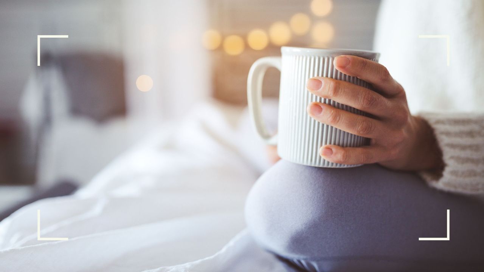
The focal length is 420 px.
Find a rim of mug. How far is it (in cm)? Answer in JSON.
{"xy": [327, 51], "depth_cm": 32.7}
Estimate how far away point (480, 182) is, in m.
0.397
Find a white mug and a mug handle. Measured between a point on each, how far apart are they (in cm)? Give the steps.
White mug: pixel (297, 99), depth ≈ 34.7 cm
Mug handle: pixel (257, 95), depth ≈ 40.8 cm
Gap across the image ≈ 3.2 cm
Depth gap = 40.8 − 34.7 = 6.1 cm
Distance = √(gap across the image² + depth gap²) = √(3.2² + 6.1²) = 6.9 cm
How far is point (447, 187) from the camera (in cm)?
39.6
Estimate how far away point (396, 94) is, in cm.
35.2
